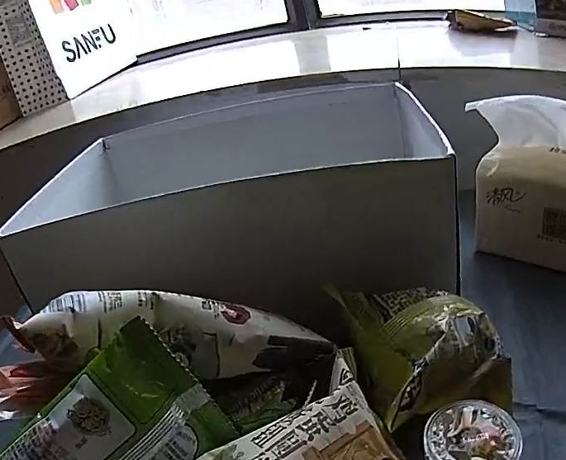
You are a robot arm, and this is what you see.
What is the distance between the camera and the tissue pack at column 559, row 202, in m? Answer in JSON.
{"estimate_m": 0.328}
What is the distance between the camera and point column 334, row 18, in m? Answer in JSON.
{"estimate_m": 0.981}
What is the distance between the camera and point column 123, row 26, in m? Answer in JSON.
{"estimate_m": 1.047}
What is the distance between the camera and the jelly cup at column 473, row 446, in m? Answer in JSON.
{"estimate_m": 0.200}
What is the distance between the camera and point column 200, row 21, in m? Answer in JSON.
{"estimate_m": 1.054}
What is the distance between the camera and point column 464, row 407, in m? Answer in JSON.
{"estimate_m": 0.219}
